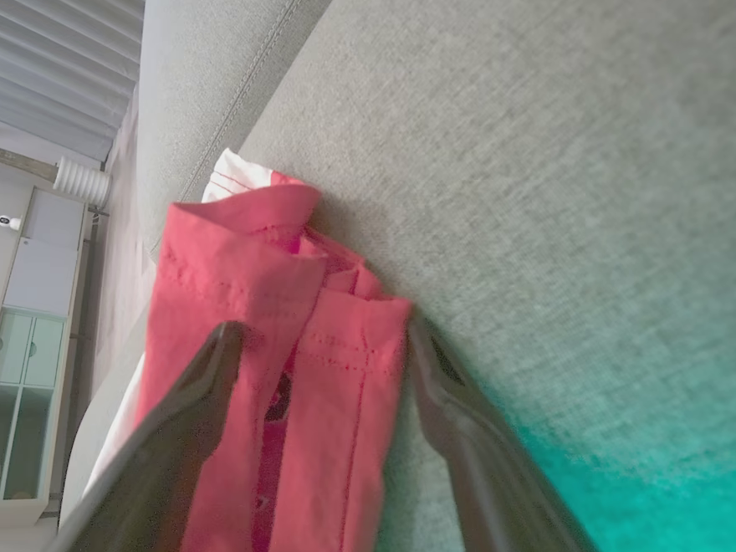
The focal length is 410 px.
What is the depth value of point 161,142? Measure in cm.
47.0 cm
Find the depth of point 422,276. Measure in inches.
3.8 in
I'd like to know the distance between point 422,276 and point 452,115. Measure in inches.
1.5 in
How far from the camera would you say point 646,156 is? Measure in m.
0.071 m
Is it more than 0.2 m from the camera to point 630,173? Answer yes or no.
No
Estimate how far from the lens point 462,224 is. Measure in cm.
9.2 cm
